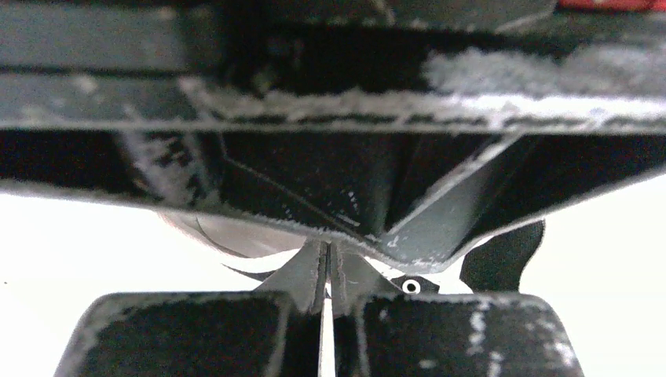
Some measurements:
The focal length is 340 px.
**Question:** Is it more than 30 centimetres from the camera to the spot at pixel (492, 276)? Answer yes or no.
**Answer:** no

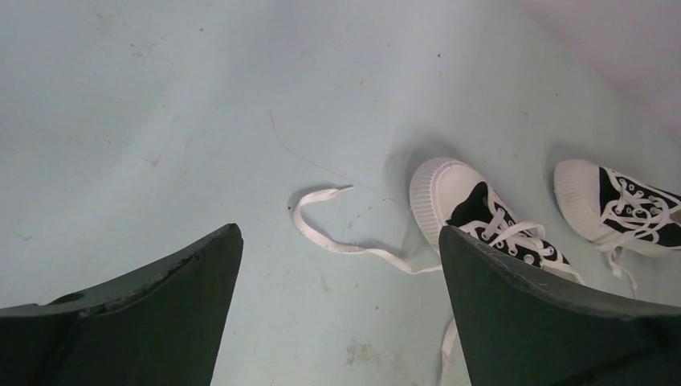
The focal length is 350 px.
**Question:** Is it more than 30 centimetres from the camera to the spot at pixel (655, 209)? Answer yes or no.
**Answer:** yes

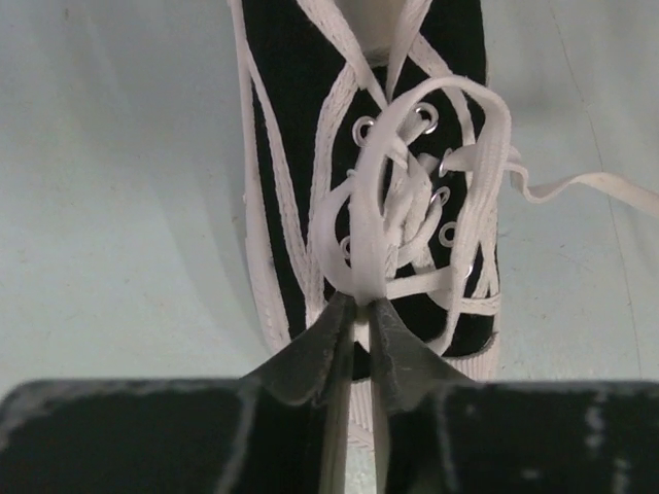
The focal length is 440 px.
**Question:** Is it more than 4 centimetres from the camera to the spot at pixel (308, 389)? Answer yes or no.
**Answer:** yes

